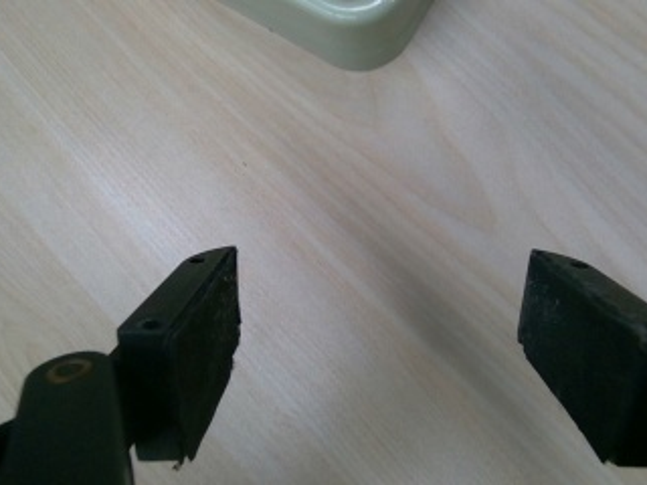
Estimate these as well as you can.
- Depth to the spot at [197, 33], please. Use centimetres.
= 16.7
- The spot at [110, 368] nearer to the lens than the spot at [158, 201]?
= Yes.
- how far away is the spot at [110, 368] from the spot at [528, 445]
Use centimetres.
= 14.5
